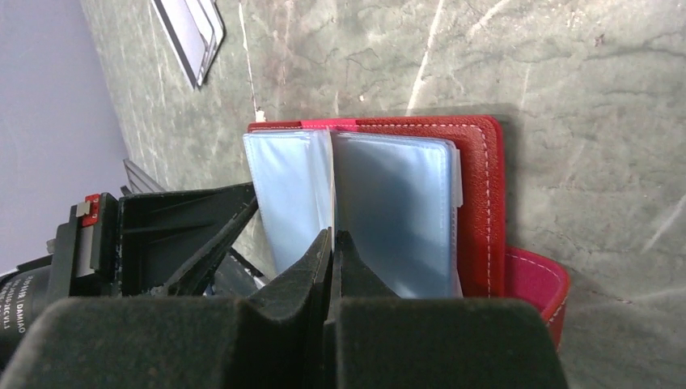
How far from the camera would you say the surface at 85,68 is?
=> 561 millimeters
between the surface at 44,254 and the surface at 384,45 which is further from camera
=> the surface at 44,254
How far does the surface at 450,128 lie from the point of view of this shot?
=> 107 millimeters
